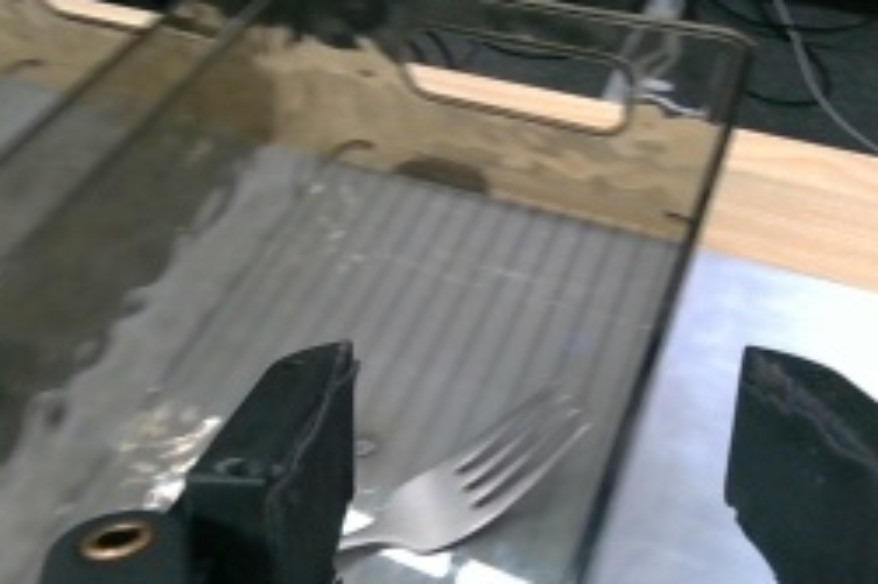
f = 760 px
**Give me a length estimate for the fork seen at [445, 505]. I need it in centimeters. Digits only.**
7

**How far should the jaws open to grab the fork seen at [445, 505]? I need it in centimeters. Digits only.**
2

